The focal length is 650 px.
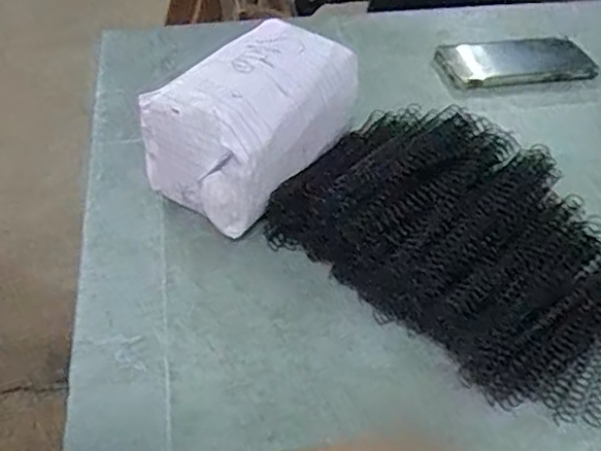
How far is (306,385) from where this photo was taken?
45.2cm

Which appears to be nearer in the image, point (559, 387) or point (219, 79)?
point (559, 387)

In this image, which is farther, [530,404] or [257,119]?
[257,119]

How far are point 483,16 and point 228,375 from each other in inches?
25.05

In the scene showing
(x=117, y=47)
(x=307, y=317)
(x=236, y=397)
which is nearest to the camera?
(x=236, y=397)

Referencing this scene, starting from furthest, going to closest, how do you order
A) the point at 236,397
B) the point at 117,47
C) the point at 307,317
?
1. the point at 117,47
2. the point at 307,317
3. the point at 236,397

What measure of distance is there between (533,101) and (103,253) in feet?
1.62

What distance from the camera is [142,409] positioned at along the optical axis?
436 mm

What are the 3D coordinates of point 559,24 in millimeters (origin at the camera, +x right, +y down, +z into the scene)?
(332, -260, 841)

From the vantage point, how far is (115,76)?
71.0 cm

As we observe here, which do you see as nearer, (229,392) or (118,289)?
(229,392)

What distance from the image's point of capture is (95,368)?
456mm

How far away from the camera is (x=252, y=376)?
0.46m

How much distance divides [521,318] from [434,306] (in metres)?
0.06

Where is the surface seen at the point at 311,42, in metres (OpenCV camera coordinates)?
(0.010, -0.164, 0.579)

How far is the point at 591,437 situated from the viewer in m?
0.43

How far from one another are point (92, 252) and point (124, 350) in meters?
0.10

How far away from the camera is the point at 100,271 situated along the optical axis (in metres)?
0.52

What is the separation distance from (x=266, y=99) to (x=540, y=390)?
0.947 feet

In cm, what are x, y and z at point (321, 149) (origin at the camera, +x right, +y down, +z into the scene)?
(1.7, -6.7, 56.9)

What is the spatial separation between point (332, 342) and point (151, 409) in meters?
0.13

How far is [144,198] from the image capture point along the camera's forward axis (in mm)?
582

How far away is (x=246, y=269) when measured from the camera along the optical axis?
524 millimetres
